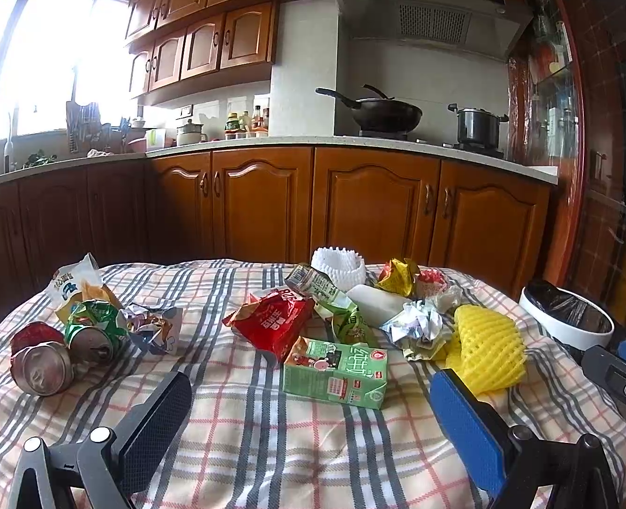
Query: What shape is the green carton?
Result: The green carton is a rectangular box.
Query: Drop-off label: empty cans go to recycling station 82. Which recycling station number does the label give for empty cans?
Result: The label says empty cans go to recycling station 82.
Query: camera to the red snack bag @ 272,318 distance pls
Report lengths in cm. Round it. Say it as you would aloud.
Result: thirty centimetres
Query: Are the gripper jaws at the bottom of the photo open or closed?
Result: They are open.
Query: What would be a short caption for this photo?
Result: Assorted litter on a kitchen table
